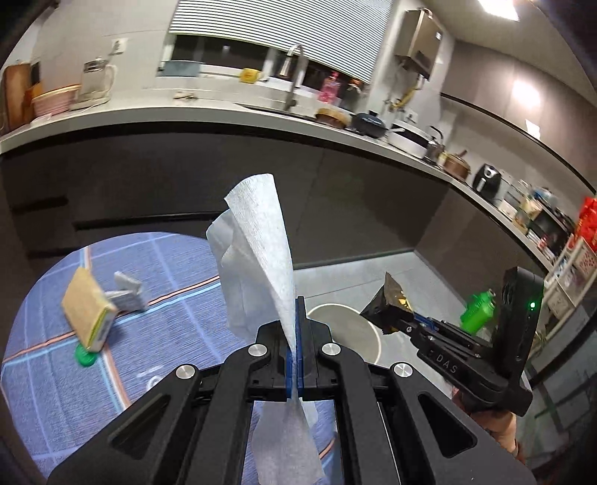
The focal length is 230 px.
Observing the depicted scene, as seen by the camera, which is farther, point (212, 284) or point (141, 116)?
point (141, 116)

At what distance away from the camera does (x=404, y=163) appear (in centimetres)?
113.8

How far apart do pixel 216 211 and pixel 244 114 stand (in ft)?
1.265

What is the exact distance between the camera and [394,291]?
0.205 meters

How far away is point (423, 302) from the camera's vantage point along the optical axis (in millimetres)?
1409

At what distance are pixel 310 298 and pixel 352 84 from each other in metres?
1.484

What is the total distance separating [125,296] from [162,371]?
0.389 ft

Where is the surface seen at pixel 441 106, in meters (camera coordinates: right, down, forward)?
(1.547, -1.504, 1.655)

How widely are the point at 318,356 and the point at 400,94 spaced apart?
205.9cm

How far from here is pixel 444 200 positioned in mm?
1595

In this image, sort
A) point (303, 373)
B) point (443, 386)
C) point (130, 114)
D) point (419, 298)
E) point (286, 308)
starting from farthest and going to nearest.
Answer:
point (419, 298) > point (443, 386) > point (130, 114) > point (286, 308) > point (303, 373)

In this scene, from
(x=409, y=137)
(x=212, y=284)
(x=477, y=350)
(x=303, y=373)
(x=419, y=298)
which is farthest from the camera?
(x=419, y=298)

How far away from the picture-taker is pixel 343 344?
597 millimetres

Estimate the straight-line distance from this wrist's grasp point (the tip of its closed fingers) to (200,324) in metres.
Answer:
0.236

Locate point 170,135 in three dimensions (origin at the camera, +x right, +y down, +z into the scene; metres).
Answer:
(-0.389, -0.365, 0.584)

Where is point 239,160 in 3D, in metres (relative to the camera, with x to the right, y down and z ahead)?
(-0.190, -0.322, 0.756)

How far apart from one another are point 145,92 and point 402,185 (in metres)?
1.557

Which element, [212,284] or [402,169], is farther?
[402,169]

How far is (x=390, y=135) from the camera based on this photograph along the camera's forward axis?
1398 millimetres

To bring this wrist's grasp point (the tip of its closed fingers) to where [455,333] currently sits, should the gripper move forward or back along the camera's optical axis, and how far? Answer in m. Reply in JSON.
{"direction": "forward", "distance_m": 0.052}

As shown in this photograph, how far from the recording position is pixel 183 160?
0.659 m

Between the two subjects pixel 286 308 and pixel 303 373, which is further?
pixel 286 308

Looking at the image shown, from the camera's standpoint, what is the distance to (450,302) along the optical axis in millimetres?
1484

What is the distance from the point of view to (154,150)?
0.586 meters

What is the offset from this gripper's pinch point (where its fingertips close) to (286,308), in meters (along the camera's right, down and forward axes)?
(-0.003, -0.010, -0.035)

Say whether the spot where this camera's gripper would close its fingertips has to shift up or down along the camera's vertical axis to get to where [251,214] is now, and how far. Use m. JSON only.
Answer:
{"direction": "up", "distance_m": 0.052}

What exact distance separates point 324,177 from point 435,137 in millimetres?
1360
